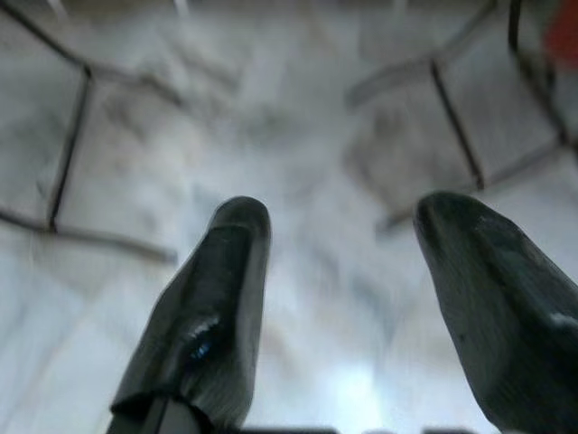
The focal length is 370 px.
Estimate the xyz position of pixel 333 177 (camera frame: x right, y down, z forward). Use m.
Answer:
(0.108, -0.073, 0.855)

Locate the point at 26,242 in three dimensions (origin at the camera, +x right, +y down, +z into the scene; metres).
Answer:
(-0.570, 0.076, 0.787)

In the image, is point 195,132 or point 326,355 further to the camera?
point 195,132

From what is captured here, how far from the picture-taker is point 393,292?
0.750 m

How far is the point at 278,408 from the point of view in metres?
0.647

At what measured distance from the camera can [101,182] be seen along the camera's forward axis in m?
0.824

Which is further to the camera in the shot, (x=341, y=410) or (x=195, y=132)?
(x=195, y=132)

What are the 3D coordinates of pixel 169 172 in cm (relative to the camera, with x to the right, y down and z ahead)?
(-27.4, -8.4, 84.1)

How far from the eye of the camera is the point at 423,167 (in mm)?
875

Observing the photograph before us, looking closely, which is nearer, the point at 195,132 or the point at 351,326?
the point at 351,326

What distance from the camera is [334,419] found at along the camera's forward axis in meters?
0.642

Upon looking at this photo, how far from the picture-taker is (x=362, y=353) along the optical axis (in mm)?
695

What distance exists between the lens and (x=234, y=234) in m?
0.072

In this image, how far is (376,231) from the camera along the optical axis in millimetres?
803

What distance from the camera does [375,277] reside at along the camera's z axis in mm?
763

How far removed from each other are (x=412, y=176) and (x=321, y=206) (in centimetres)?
23.6

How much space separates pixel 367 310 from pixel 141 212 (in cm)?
52.7

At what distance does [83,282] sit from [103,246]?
0.277 feet

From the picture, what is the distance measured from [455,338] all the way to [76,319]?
2.758 feet

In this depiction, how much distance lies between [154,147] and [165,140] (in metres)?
0.031

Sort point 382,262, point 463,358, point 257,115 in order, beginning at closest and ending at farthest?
point 463,358
point 382,262
point 257,115

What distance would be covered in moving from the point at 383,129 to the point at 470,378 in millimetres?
906

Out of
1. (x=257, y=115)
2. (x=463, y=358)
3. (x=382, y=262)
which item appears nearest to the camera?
(x=463, y=358)
